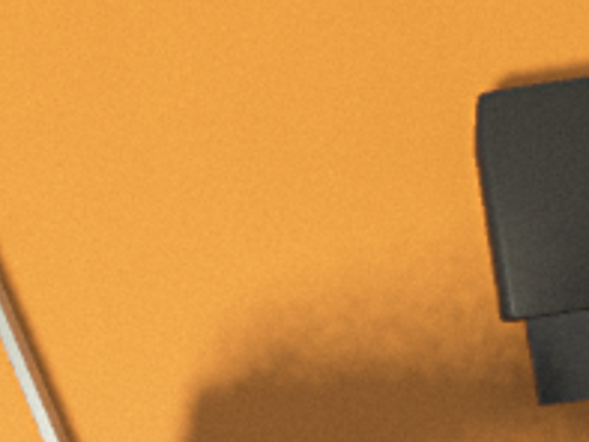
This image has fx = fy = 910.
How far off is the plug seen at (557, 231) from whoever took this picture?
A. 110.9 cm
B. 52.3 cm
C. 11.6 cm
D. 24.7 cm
C.

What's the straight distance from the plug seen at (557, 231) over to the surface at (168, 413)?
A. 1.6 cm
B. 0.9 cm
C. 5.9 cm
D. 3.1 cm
C.

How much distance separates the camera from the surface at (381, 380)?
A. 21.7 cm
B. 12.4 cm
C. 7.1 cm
B.

